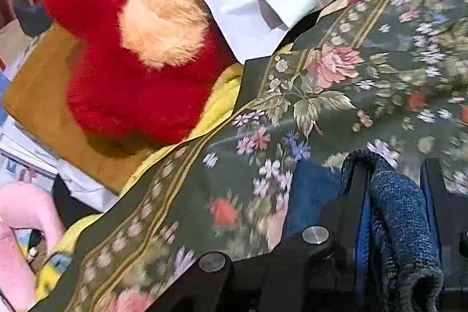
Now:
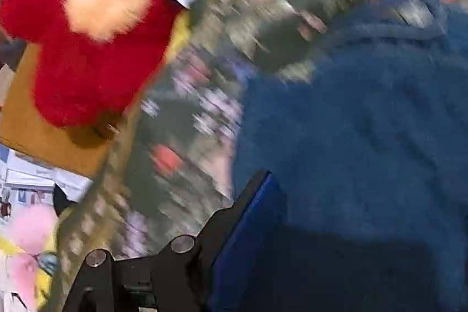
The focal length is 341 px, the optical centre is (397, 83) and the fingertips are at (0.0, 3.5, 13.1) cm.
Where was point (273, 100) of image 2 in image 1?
[324, 184]
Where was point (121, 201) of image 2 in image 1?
[164, 233]
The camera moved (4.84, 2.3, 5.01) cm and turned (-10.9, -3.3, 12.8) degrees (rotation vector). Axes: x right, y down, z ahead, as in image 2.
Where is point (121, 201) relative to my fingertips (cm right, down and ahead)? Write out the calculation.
In image 1: (164, 233)
Lens distortion: too large to triangulate
Depth: about 14.4 cm
Right of the camera: about -16.6 cm
Down from the camera: about 7.1 cm
Offset = (right, down, depth) - fingertips = (-16.6, 7.1, 14.4) - (0.0, 3.5, 13.1) = (-16.6, 3.6, 1.3) cm
If I closed now, would that point be between the fingertips? no
